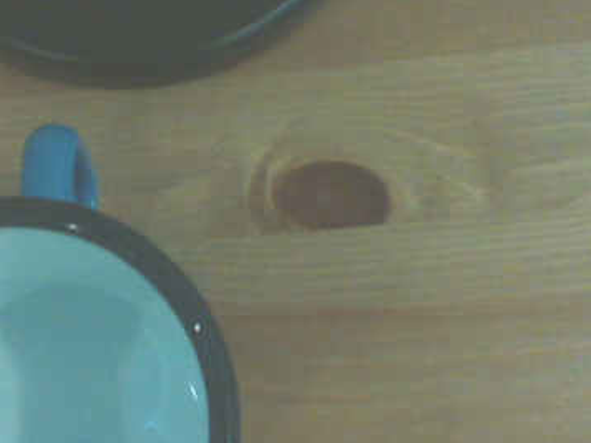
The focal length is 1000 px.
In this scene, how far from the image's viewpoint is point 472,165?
282mm

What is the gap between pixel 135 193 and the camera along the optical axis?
10.87 inches

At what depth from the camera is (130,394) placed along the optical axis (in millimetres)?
261

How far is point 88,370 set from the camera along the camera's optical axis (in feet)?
0.859

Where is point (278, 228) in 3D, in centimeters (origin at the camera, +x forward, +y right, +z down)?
(27.5, -0.5, 0.2)

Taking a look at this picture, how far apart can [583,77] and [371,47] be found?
0.192ft

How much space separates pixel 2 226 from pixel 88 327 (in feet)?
0.252

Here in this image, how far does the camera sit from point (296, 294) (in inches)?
10.67

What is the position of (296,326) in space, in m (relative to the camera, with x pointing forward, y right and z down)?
(0.269, 0.000, 0.028)

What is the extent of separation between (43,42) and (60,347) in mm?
83

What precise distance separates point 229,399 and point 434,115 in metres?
0.127

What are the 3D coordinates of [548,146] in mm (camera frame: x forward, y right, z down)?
(284, 69, -20)

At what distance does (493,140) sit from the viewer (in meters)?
0.284

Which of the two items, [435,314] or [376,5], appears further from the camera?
[376,5]

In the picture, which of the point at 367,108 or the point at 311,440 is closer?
the point at 311,440

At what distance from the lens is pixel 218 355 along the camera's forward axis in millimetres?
188

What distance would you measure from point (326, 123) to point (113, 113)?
0.196 ft

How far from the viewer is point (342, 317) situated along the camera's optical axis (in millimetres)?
270

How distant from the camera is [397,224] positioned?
0.277m
